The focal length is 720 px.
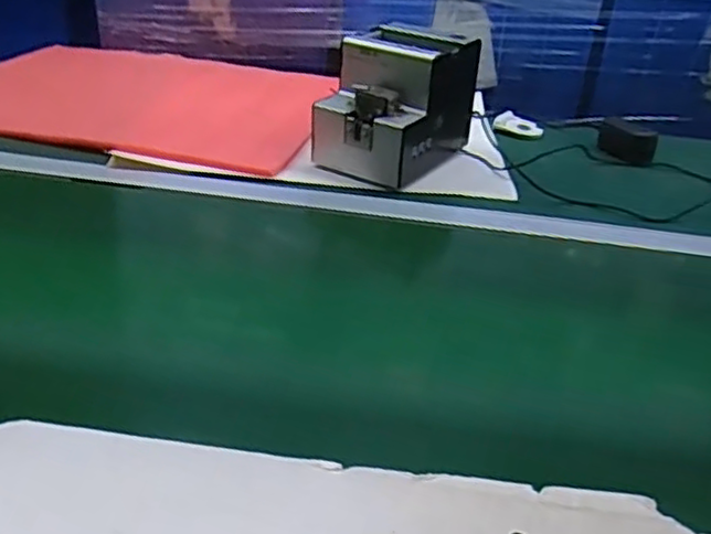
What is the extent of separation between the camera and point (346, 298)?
55.02 inches

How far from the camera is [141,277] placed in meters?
1.411

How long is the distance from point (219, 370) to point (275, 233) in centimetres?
31.0

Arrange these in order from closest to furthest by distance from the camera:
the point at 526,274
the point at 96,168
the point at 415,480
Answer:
the point at 415,480
the point at 96,168
the point at 526,274

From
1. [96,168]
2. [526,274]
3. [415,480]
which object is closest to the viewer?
[415,480]

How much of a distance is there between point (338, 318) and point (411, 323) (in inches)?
5.64

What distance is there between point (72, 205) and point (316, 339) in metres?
0.533

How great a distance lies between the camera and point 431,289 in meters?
1.340

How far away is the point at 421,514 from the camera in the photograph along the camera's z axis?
16.80 inches

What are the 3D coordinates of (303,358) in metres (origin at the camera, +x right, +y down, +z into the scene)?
(-0.105, 0.182, 1.431)

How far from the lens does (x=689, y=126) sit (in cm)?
118.7

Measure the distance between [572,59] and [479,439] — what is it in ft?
2.455

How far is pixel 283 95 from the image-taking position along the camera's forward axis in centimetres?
108.5

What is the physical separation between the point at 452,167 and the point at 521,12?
0.393m

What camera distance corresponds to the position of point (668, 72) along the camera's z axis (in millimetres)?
1156

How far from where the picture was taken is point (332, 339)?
1.417 metres

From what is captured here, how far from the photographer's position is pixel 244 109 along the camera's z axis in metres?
1.049

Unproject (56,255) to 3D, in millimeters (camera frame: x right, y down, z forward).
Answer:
(-584, -23, 1402)

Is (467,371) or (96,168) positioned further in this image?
(467,371)

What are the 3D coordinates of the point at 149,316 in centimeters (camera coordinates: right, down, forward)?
(-41.0, 9.8, 142.9)

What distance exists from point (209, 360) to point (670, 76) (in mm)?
991

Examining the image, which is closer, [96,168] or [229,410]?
[96,168]
